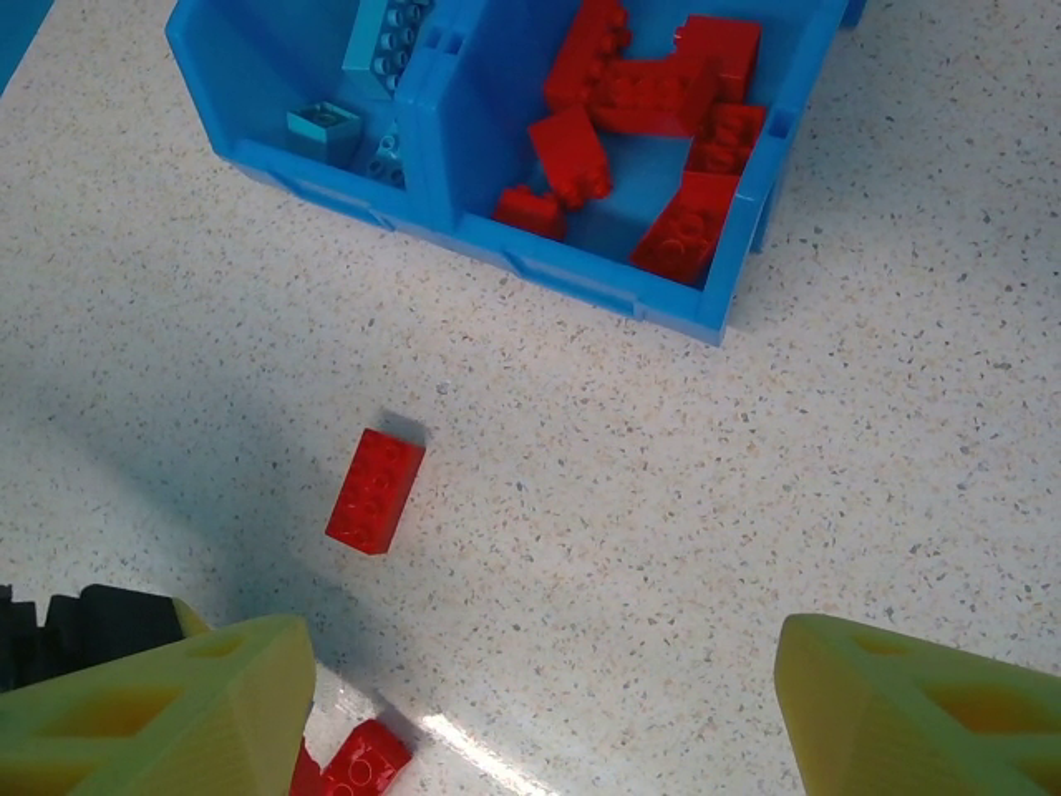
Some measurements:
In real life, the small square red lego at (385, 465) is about 6.3 centimeters long.
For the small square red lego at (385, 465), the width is 3.5 centimeters.
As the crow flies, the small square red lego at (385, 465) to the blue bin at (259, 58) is 24.0 centimeters.
